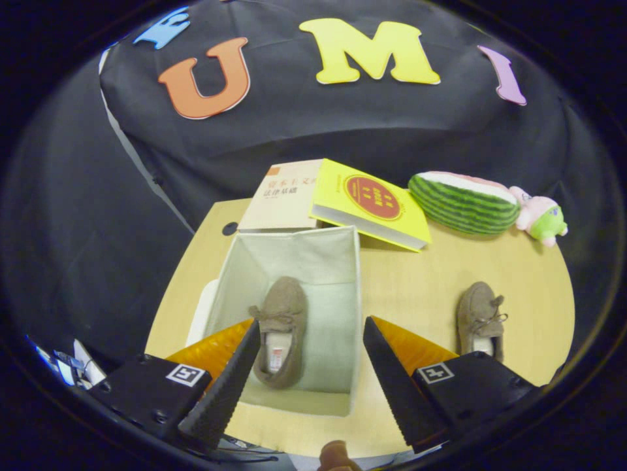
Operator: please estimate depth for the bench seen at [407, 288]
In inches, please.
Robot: Its depth is about 14.5 inches.
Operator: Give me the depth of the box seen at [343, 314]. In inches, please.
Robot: Looks like 13.6 inches.
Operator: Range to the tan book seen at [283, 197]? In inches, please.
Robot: Estimated at 18.2 inches.
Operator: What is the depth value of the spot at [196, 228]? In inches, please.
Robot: It's about 37.2 inches away.
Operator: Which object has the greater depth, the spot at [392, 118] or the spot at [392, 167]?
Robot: The spot at [392, 167] is the more distant one.
